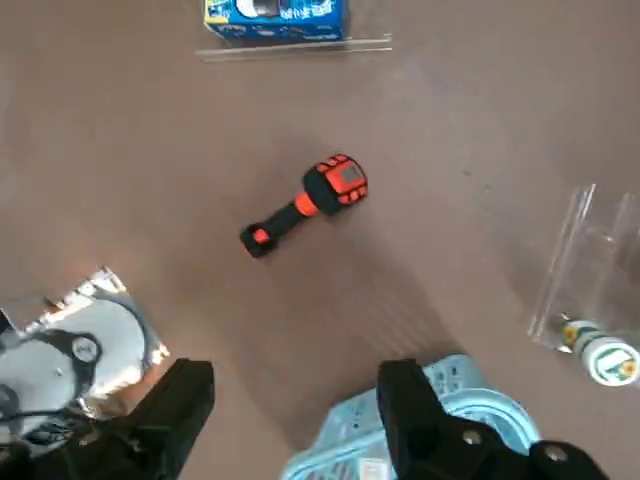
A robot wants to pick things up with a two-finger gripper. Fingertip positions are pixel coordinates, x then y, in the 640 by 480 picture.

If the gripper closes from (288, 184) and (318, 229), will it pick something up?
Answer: Yes

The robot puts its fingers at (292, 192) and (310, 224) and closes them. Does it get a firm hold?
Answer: Yes

